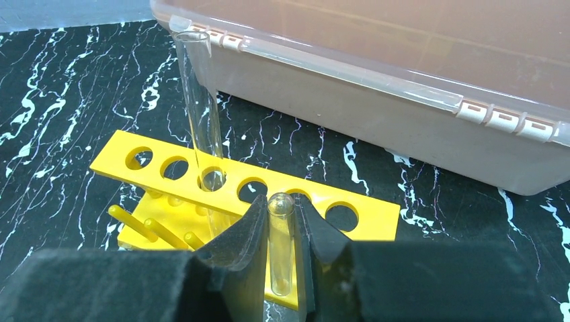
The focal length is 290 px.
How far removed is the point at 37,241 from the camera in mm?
290

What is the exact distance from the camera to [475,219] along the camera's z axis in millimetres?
276

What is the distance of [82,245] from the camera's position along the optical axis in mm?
286

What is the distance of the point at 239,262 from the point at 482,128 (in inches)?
8.97

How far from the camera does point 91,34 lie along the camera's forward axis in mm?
471

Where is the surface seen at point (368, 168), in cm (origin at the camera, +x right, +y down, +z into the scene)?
(8.9, 0.4, 31.2)

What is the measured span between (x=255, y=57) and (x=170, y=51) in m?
0.230

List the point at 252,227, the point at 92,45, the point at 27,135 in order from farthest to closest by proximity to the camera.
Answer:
the point at 92,45 > the point at 27,135 > the point at 252,227

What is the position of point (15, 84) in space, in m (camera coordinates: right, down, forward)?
(-0.389, -0.114, 0.416)

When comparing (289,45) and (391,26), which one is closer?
(391,26)

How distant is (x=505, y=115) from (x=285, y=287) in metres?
0.185

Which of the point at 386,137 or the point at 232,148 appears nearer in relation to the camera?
the point at 386,137

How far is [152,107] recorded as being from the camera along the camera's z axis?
37.7cm

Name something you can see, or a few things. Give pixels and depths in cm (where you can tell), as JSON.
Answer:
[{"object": "yellow rack", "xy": [376, 225], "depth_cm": 18.5}, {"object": "clear glass tube", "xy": [281, 235]}]

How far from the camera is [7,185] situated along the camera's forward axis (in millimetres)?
327

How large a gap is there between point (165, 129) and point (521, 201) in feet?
1.294

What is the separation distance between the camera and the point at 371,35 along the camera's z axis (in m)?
0.210

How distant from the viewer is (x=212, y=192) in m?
0.204
